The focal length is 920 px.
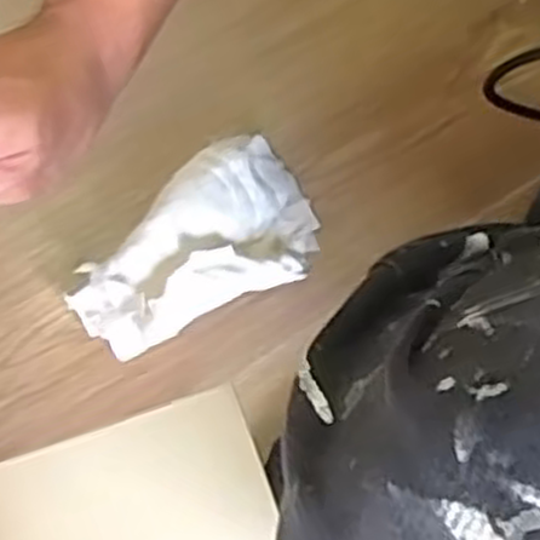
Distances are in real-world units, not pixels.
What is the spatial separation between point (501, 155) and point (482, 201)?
0.04m

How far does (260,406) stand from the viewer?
0.62 metres

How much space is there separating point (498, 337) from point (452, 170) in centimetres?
50.4

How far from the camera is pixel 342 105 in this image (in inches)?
26.91

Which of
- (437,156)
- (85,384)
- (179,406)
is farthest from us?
(437,156)

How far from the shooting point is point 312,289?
64.4 cm

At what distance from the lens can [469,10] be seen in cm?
72.3

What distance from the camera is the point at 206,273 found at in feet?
2.00

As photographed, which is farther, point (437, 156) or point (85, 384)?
point (437, 156)

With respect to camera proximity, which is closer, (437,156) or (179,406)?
(179,406)

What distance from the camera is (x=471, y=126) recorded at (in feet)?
2.25

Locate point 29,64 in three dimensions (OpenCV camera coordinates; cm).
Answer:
(-9.9, -8.5, 37.1)

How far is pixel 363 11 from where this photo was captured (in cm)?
72.0

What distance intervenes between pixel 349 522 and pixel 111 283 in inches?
17.16

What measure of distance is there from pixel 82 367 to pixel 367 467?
1.520 feet

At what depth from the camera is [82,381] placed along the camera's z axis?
24.30 inches

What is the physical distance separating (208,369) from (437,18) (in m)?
0.33

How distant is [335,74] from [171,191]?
0.16 meters

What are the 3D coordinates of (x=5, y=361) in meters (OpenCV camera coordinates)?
(-0.181, 0.063, 0.618)

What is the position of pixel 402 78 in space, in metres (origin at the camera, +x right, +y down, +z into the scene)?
(0.098, -0.144, 0.699)

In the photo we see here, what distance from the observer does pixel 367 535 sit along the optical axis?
17.5 cm

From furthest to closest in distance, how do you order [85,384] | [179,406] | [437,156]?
[437,156], [85,384], [179,406]
